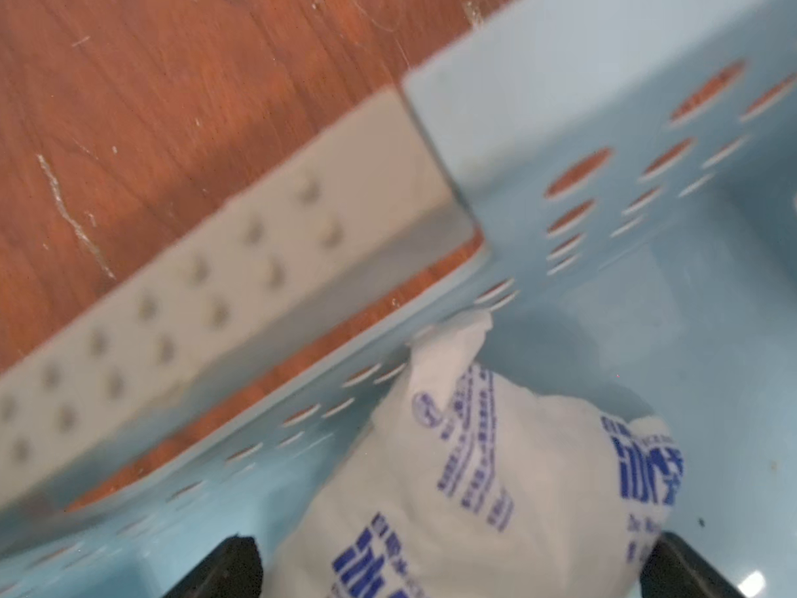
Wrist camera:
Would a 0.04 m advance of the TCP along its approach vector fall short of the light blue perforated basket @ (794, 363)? no
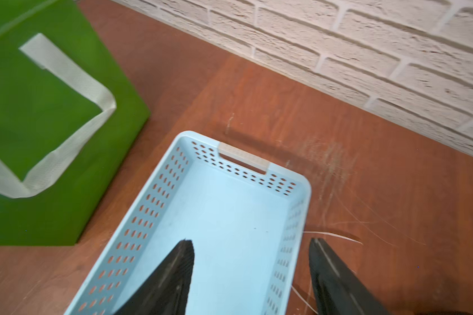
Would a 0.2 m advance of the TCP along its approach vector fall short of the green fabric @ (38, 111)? no
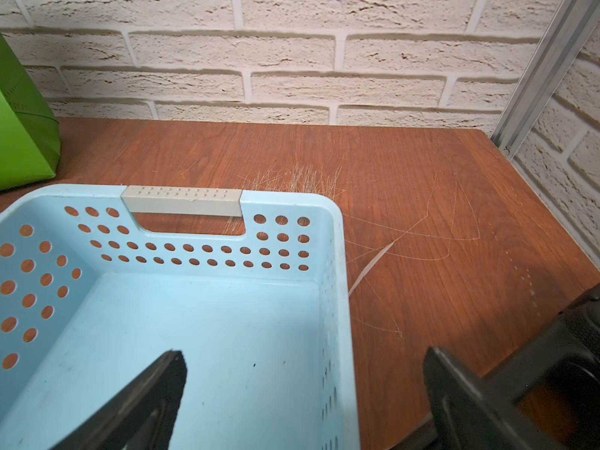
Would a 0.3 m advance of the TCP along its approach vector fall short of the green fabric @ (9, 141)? no
